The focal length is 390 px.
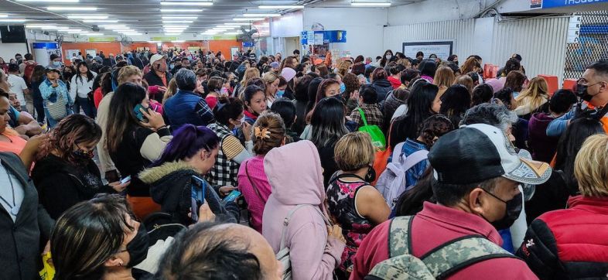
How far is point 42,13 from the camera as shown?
14391mm

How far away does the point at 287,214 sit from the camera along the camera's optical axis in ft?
6.31

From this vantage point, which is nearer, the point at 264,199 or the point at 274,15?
the point at 264,199

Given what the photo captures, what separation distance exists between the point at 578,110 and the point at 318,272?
9.07 ft

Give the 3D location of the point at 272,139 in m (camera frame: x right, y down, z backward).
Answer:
(-0.20, 0.00, -2.50)

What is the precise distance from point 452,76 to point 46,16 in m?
16.7

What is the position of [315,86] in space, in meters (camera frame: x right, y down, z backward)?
(0.14, -0.63, -4.59)

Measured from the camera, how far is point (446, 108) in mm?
3449

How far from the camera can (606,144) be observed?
1.58 metres

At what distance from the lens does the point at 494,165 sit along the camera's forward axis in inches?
47.3

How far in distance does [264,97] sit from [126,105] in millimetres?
1548

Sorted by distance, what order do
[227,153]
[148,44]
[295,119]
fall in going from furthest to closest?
[148,44] → [295,119] → [227,153]

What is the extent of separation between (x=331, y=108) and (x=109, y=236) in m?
2.03

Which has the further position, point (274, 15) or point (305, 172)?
point (274, 15)

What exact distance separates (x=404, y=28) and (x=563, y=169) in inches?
493

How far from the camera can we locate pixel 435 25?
1225 centimetres

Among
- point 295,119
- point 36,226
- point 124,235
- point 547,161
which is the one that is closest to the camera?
point 124,235

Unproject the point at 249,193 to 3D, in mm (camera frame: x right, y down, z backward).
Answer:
(-342, 337, -2461)

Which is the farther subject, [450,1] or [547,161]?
[450,1]

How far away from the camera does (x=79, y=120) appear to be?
2.29 m

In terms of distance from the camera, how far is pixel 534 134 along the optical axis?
3.68 metres

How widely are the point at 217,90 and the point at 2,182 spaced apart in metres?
3.88

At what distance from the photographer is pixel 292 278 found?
1.82m
